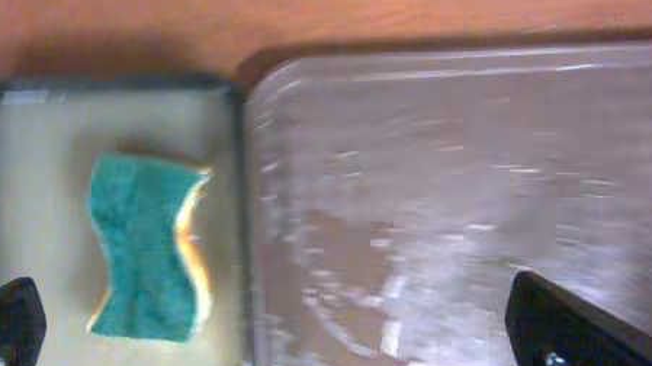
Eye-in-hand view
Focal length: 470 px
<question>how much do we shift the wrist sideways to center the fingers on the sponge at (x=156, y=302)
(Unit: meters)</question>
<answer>0.076 m left</answer>
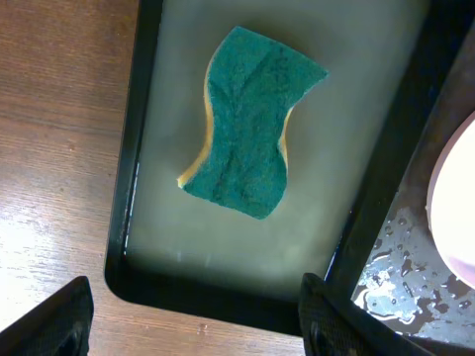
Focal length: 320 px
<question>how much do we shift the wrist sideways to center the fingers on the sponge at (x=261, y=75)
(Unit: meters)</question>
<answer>0.041 m right</answer>
